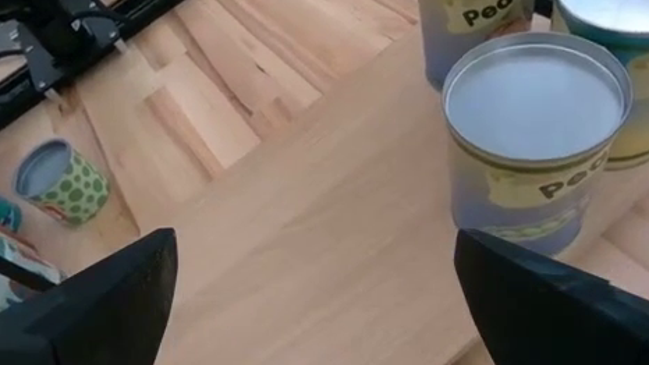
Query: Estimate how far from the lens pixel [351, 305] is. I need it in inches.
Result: 10.3 inches
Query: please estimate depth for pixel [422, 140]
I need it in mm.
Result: 310 millimetres
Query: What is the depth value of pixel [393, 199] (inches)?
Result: 11.5 inches
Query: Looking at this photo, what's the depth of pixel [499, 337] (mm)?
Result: 95 millimetres
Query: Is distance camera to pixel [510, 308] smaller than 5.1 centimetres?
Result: no
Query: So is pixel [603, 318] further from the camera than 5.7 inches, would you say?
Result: no
